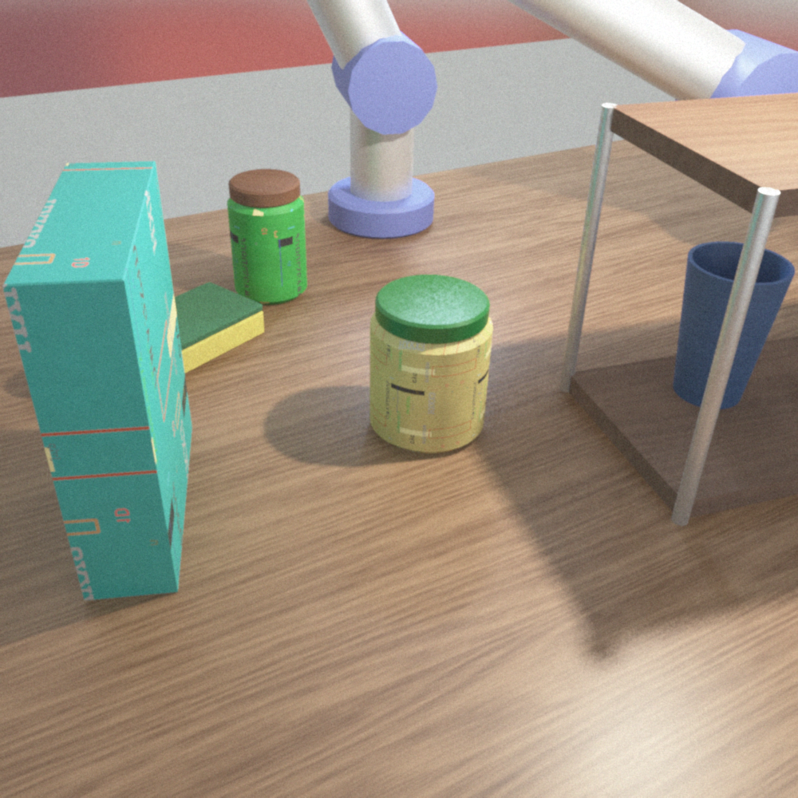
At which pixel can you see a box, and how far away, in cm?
(108, 374), 42.0 cm

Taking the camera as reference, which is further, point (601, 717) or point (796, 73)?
point (796, 73)

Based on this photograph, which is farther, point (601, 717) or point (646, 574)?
point (646, 574)

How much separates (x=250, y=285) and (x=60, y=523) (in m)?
0.316

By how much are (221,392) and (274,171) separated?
0.233 metres

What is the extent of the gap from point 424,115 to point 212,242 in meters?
0.263

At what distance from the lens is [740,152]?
1.633ft

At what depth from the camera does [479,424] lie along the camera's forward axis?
24.80 inches

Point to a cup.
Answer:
[710, 314]

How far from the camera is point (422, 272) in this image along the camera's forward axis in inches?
34.54

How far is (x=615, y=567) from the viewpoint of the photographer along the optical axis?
0.533m

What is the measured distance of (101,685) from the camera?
17.81 inches

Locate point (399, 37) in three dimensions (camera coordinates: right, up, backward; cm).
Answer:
(0.0, 36.1, -85.6)

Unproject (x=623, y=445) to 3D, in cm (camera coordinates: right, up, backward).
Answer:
(16.4, -3.4, -62.6)

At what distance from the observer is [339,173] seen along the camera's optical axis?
3.686m

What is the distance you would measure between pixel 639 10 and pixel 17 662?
27.83 inches

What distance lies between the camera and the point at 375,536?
1.808ft

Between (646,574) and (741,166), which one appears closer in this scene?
(741,166)

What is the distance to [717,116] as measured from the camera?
21.97 inches
